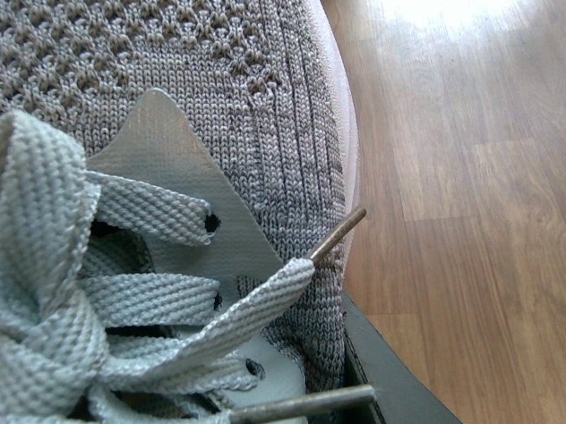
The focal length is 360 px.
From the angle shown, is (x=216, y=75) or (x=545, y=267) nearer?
(x=216, y=75)

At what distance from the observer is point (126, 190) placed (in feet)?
0.23

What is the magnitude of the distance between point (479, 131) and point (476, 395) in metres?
0.40

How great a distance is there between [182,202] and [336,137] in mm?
41

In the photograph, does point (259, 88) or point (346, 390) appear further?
point (259, 88)

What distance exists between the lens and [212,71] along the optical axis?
9.1 cm

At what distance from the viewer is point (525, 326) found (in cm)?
45.5

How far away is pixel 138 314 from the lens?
6.7cm

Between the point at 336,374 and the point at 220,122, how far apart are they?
6.3 cm

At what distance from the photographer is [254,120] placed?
0.09 m

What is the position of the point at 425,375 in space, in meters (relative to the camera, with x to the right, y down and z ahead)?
(0.184, 0.211, 0.453)

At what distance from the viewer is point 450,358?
459 mm

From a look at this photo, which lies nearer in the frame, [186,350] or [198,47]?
[186,350]

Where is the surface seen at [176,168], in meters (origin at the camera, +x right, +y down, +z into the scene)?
(-0.025, -0.010, 0.084)

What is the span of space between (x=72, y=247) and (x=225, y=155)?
0.126ft

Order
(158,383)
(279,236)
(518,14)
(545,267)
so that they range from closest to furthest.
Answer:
(158,383)
(279,236)
(545,267)
(518,14)

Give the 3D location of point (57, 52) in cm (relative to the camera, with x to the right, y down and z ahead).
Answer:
(-5.7, -4.1, 9.1)

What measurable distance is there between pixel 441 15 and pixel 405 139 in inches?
9.00

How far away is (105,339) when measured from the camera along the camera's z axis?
0.204 ft

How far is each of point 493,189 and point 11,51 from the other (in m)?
0.59

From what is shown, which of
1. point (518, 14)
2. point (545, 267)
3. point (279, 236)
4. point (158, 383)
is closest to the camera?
point (158, 383)

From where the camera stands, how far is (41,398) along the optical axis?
5.4 centimetres

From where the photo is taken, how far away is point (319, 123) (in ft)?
0.29
